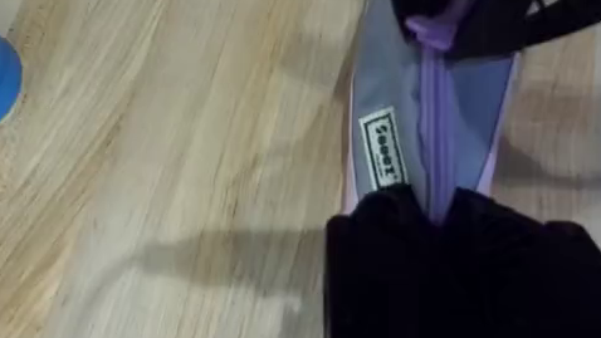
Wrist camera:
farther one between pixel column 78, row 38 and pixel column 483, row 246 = pixel column 78, row 38
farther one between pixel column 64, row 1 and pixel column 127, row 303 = pixel column 64, row 1
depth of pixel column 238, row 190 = 268mm
